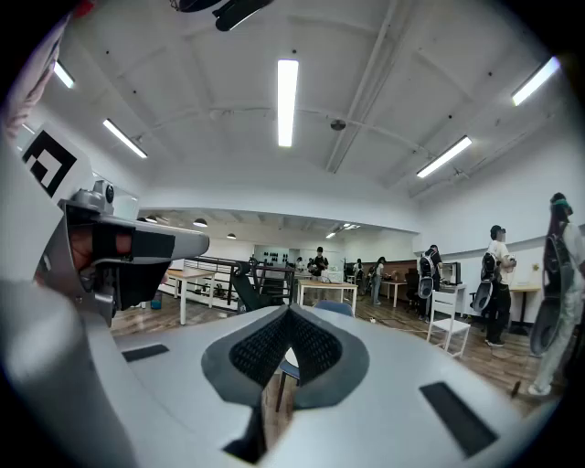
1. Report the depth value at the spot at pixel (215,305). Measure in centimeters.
Estimated at 237.1 centimeters.
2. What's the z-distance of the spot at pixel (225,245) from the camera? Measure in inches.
About 222.2 inches from the camera.
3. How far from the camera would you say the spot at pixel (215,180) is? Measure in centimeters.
Close to 287.7 centimeters.
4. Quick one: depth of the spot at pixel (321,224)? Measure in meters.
Around 5.809 meters.
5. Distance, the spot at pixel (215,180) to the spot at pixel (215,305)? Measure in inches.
Estimated: 108.6 inches.
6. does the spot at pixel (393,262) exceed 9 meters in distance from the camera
No.
